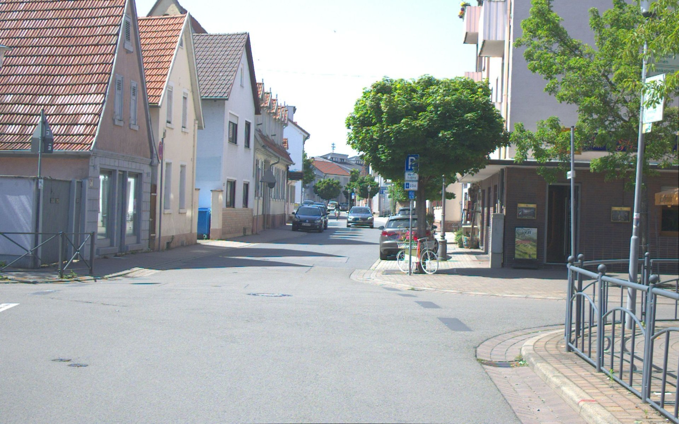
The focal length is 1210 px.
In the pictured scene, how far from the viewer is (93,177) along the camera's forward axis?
30715mm

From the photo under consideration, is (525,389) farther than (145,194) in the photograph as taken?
No

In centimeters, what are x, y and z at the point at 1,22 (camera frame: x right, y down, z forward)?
(-960, -528, 3463)

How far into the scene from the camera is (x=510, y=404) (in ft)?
32.8

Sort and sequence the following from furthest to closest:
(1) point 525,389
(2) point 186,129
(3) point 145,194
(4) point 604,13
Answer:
1. (2) point 186,129
2. (3) point 145,194
3. (4) point 604,13
4. (1) point 525,389

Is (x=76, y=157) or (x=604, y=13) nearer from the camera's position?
(x=604, y=13)

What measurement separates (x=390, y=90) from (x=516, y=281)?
621 centimetres

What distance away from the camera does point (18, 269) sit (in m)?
26.0

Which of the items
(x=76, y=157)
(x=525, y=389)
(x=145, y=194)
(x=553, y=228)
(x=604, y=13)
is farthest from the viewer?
(x=145, y=194)

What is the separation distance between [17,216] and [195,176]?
1613 cm

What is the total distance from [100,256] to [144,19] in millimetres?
7550

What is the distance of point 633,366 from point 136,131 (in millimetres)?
24058

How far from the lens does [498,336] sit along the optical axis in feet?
51.0

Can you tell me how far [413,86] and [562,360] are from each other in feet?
60.4

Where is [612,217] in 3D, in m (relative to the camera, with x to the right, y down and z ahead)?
(7.42, 0.26, 32.62)

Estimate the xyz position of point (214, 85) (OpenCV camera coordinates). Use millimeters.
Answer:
(-5175, -5093, 50917)

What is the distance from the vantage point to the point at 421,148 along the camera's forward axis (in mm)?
30108

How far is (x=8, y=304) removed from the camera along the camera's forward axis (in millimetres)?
17769

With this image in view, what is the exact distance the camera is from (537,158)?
107 ft

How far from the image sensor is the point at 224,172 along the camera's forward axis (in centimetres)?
5053

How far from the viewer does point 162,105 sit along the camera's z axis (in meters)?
37.5

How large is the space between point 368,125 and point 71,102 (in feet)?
25.7

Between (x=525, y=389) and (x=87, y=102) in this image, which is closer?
(x=525, y=389)
